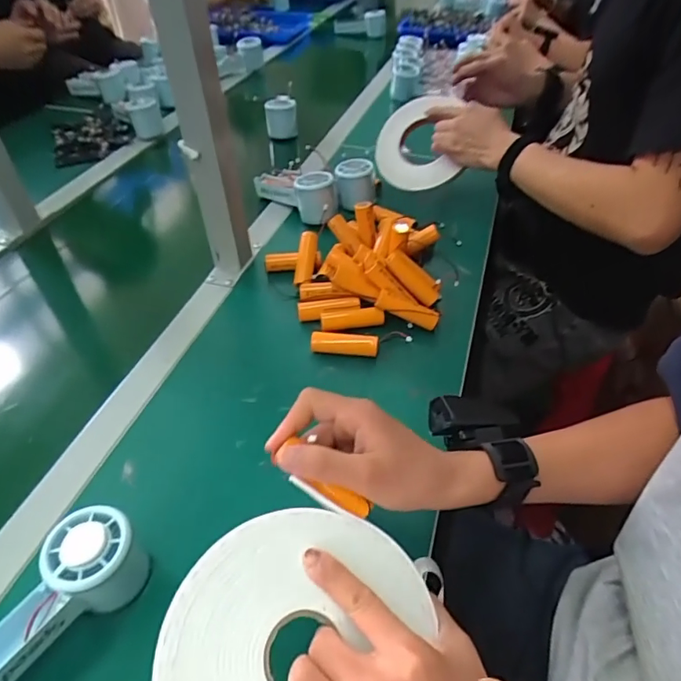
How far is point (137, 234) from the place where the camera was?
1466 mm

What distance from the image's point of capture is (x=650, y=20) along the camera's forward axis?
1.717ft

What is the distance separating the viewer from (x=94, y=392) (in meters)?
0.864

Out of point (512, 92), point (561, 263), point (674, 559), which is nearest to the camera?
point (674, 559)

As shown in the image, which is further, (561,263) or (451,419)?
(561,263)

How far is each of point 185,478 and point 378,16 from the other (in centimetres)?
162.0

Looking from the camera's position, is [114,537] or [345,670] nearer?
[345,670]

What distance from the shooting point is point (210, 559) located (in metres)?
0.283

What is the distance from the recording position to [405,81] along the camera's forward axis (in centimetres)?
108.5

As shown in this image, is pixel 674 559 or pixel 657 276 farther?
pixel 657 276

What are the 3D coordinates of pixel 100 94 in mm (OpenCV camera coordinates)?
(-513, -527, 1056)

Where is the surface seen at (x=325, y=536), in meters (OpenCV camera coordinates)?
(-0.009, 0.121, 0.300)

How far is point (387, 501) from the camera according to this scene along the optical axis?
0.310 metres

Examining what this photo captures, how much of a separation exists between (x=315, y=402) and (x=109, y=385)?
2.195ft

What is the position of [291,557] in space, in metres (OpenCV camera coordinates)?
(-0.029, 0.130, 0.293)

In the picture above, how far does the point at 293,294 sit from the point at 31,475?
650mm

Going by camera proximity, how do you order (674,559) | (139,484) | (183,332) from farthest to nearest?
(183,332) → (139,484) → (674,559)

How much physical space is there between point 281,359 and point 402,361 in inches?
5.16

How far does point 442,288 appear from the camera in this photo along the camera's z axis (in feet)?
1.913

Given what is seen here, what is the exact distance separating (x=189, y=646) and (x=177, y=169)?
3.104 feet

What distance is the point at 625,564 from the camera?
13.70 inches

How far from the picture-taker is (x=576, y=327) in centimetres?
72.0

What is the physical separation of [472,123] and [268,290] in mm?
371
